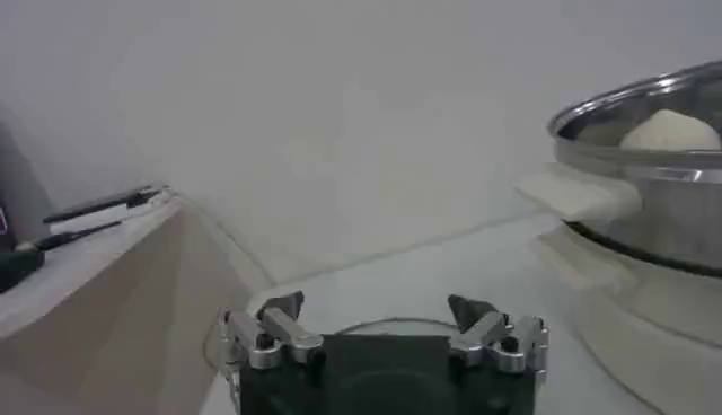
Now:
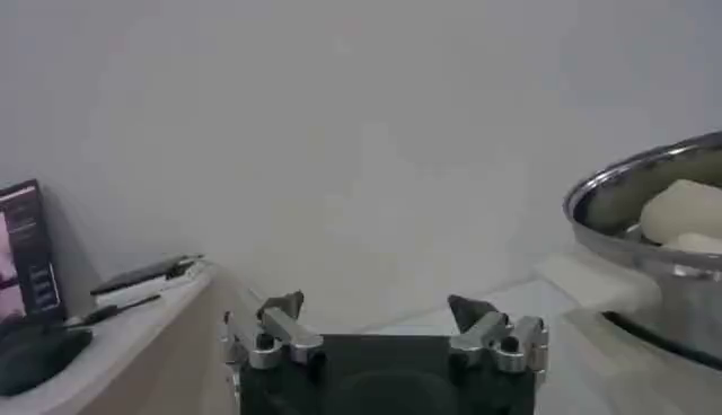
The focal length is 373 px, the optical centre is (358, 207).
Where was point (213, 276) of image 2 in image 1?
[180, 208]
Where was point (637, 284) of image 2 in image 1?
[618, 192]
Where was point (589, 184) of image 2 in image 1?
[576, 110]
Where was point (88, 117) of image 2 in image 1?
[28, 22]
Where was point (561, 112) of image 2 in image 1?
[548, 48]
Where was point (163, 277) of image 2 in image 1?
[123, 206]
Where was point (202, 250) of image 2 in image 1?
[167, 182]
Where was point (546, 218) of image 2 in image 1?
[523, 160]
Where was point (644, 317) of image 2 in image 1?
[620, 228]
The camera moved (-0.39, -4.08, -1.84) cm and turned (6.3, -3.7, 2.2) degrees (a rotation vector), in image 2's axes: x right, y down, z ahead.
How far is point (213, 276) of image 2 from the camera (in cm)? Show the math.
In image 1: (180, 208)
Lens distortion: small
Corrected for the turn = (180, 208) rotated by (-6.3, 3.7, -2.2) degrees = (209, 255)
Parallax in y = 255 - 276 = -21 px
Pixels from centre = 255 - 207 = 48 px
Depth = (focal length * move down - pixels from centre * move ahead) / parallax = (373 * (-4.08) - 48 * (-1.84)) / (-21) = (-1521.84 - (-88.32)) / (-21) = -1433.52 / (-21) = 68.3 cm
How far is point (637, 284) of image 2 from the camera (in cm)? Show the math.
In image 1: (618, 192)
Lens distortion: small
Corrected for the turn = (618, 192) rotated by (-6.3, 3.7, -2.2) degrees = (656, 222)
Parallax in y = 222 - 284 = -62 px
Pixels from centre = 222 - 207 = 15 px
Depth = (focal length * move down - pixels from centre * move ahead) / parallax = (373 * (-4.08) - 15 * (-1.84)) / (-62) = (-1521.84 - (-27.6)) / (-62) = -1494.24 / (-62) = 24.1 cm
